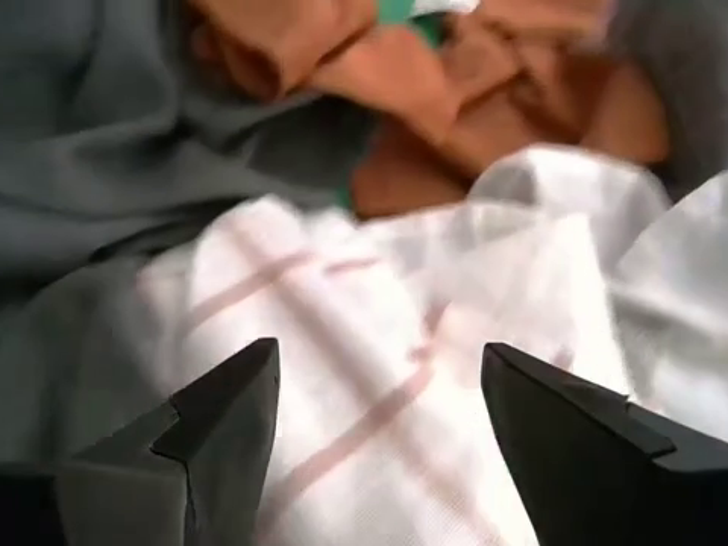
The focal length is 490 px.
The red-lined white towel located at (361, 364) appears at a camera distance of 166 millimeters.
The distance of point (264, 261) from the red-lined white towel located at (361, 364) is about 54 millimeters.
The depth of point (719, 243) is 242 millimeters.
The estimated depth of point (615, 301) from the camera is 242 millimeters.
